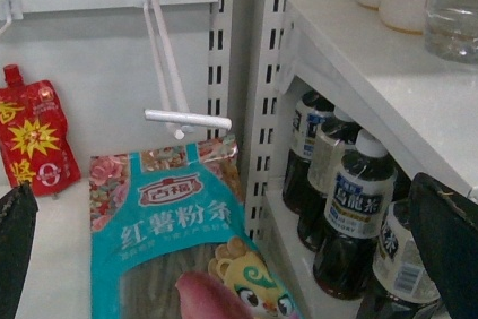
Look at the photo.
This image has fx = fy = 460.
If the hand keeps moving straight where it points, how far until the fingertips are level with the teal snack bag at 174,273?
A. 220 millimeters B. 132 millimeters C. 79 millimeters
A.
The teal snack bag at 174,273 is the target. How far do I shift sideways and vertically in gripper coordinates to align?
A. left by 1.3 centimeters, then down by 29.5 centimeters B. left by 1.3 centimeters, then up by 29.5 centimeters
A.
